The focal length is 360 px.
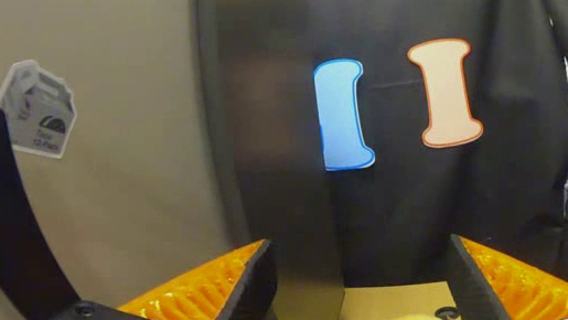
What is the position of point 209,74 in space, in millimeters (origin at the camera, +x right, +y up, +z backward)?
(-60, 72, -259)

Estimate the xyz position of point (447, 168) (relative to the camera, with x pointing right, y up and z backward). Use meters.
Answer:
(0.399, -0.034, -0.800)

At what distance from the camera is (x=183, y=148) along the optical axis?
254mm

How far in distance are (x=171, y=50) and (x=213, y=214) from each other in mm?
151

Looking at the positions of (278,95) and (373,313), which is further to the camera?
(373,313)

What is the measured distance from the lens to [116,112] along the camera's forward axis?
0.627 feet

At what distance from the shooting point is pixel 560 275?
2.159 feet

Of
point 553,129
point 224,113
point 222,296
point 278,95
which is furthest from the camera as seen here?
point 553,129

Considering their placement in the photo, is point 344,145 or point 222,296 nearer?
point 222,296

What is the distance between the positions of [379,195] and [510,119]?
0.397m

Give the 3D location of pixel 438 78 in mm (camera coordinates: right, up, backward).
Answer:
(379, 221, -779)

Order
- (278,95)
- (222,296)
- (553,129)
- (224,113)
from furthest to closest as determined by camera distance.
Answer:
(553,129) → (278,95) → (224,113) → (222,296)

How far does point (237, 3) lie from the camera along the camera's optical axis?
28.1 cm

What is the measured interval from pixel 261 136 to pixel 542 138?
2.443 ft

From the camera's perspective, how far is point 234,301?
0.359ft

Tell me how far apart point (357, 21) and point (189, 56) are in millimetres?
664

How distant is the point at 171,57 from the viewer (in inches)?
9.27

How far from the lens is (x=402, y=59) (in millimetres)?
789

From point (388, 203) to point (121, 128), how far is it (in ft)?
2.444

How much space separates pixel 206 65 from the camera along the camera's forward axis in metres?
0.258

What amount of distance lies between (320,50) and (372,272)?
65.6cm

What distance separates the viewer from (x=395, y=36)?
30.93 inches
